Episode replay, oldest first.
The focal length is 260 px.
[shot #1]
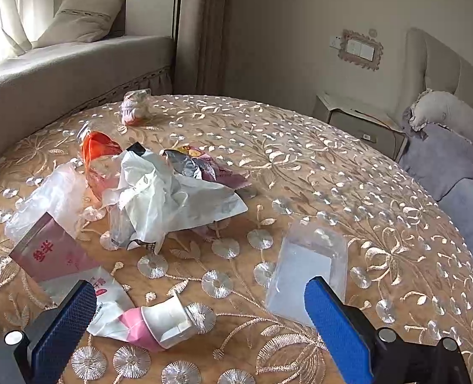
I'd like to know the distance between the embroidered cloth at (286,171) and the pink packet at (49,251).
~11.6 inches.

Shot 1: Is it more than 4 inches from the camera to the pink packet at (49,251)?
Yes.

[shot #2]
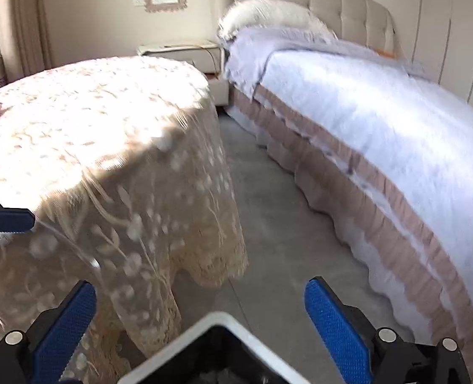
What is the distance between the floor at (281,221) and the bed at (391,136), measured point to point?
~19.1 inches.

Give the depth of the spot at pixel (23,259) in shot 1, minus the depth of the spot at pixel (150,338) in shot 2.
-5.9 inches.

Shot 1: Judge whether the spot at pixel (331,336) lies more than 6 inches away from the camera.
No.

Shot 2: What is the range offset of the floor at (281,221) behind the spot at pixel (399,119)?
~13.9 inches.

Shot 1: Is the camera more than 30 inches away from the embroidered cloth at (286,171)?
No.

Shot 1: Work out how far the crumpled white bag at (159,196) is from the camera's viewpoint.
~7.1 inches.

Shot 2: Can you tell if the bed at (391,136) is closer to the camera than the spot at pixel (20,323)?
No.

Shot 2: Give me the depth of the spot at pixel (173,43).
~54.8 inches.

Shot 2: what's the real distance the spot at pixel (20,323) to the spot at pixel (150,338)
~6.9 inches.

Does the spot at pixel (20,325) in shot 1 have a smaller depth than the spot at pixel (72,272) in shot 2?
Yes.

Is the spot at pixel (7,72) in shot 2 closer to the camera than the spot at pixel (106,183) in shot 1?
No.

